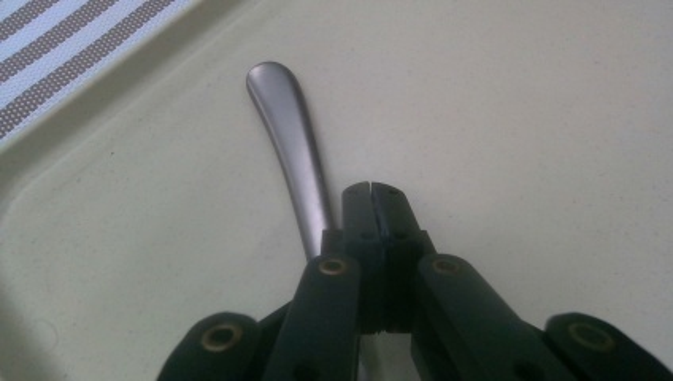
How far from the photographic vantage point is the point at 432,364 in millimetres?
66

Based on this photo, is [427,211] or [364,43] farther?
[364,43]

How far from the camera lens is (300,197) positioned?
10.7 centimetres

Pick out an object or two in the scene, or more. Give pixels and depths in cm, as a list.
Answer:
- metal utensil handle (289, 143): 12.4 cm

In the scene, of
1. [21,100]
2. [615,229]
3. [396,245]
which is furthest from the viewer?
[21,100]

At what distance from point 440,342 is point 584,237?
88mm

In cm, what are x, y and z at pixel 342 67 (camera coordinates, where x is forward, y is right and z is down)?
(14.3, 0.3, -5.1)

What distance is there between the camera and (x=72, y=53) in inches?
5.96

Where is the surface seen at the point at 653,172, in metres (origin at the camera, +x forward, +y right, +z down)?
(0.126, 0.117, -0.006)

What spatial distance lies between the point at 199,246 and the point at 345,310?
0.077m

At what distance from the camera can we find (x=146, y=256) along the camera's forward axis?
0.117 meters

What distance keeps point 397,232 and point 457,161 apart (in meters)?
0.061

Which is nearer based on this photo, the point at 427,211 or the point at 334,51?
the point at 427,211

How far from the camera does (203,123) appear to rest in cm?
13.4

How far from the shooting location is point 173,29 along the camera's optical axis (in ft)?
0.451

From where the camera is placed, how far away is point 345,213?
8.8 cm

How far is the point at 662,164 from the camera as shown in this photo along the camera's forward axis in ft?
0.415
